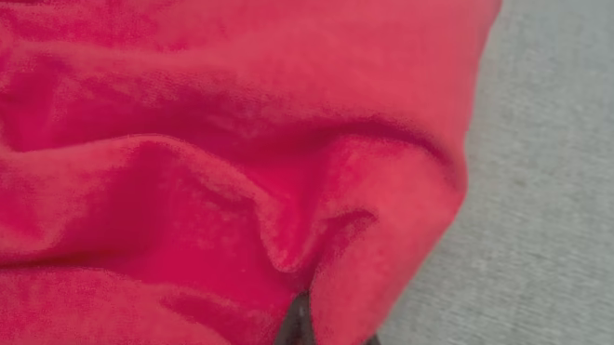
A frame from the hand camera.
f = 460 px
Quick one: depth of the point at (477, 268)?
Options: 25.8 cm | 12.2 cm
12.2 cm
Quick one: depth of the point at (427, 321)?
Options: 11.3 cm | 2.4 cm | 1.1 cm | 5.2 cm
11.3 cm
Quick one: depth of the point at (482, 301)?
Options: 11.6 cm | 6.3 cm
11.6 cm
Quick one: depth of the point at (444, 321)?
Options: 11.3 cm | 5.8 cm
11.3 cm
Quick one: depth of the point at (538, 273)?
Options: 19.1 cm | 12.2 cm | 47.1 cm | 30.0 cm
12.2 cm
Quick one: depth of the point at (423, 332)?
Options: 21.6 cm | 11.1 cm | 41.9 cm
11.1 cm
